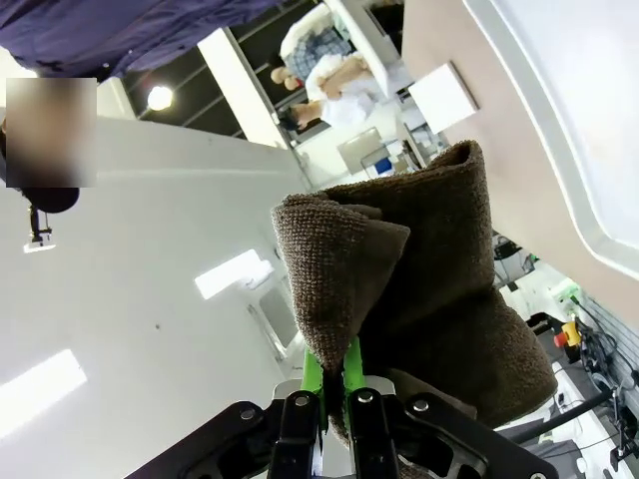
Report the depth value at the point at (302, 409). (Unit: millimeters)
93
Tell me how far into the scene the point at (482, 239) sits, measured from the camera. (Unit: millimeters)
140
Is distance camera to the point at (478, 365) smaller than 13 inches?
yes
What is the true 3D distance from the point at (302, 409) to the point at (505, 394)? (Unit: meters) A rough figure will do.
0.10
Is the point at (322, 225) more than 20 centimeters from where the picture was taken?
no
